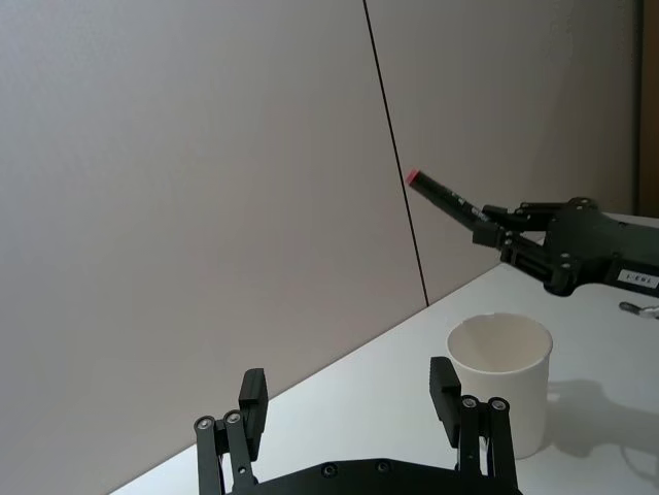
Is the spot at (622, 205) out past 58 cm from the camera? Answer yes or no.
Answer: Yes
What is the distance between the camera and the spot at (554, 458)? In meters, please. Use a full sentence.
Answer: In this image, the depth of the spot at (554, 458) is roughly 0.350 m.
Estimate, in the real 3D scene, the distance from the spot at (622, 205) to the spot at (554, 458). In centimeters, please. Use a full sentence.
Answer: A straight line from the spot at (622, 205) to the spot at (554, 458) would be 68.1 cm long.
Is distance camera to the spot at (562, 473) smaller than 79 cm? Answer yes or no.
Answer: Yes
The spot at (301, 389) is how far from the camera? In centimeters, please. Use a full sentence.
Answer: Measured from the camera, the spot at (301, 389) is 52.4 cm away.
